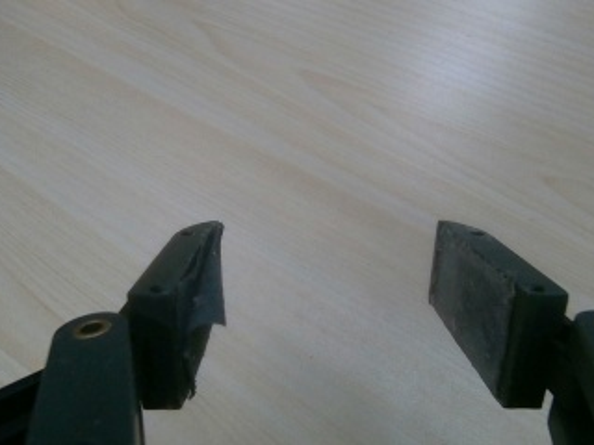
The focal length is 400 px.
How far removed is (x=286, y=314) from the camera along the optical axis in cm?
17.0

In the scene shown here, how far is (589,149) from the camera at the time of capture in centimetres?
21.5

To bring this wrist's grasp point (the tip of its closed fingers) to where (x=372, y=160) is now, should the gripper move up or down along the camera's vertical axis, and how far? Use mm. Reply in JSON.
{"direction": "up", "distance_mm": 39}

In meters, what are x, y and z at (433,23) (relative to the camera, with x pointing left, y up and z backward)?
(-0.090, 0.132, -0.267)

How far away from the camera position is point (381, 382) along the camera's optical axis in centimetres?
15.7

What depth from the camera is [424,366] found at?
0.160 metres

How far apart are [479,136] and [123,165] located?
190 millimetres

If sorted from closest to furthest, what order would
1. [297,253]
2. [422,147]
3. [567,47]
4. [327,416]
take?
1. [327,416]
2. [297,253]
3. [422,147]
4. [567,47]

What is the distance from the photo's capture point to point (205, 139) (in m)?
0.216

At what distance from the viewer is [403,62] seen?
24.8 cm

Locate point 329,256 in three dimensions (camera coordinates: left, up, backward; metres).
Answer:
(-0.015, -0.016, -0.183)

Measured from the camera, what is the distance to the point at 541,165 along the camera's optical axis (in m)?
0.210

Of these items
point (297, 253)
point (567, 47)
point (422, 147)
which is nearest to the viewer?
point (297, 253)

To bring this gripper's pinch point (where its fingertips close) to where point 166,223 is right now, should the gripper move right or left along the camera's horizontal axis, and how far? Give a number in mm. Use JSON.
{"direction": "left", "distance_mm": 69}

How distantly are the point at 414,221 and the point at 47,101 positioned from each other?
215 millimetres

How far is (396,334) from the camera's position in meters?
0.166

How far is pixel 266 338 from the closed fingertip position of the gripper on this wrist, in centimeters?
6.9

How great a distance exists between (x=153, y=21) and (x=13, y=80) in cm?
9.4

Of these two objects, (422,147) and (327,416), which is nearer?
(327,416)

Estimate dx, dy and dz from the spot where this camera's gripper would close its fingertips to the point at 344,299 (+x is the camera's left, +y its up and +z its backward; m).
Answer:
(-0.013, -0.027, -0.061)

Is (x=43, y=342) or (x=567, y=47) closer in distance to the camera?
(x=43, y=342)

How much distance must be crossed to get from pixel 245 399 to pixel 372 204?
0.342 feet

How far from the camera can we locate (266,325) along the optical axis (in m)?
0.167

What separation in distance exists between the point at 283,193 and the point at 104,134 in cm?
10.5

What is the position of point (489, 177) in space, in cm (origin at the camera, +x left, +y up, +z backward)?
(-9.8, 2.3, -20.6)

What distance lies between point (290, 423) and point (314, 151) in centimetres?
13.0

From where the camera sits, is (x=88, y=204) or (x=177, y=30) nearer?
(x=88, y=204)
